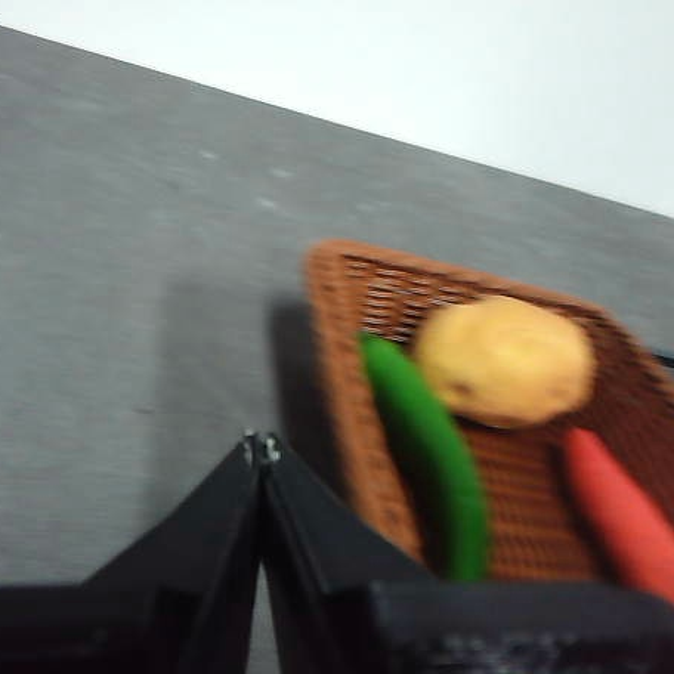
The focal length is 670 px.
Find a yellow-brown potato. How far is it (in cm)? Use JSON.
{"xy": [504, 361], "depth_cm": 31.8}
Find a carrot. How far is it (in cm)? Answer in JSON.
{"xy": [642, 532], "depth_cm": 28.0}
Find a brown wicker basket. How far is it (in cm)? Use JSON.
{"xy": [368, 281], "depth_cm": 37.2}
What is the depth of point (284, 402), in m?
0.342
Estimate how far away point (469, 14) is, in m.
0.728
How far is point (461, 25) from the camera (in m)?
0.735
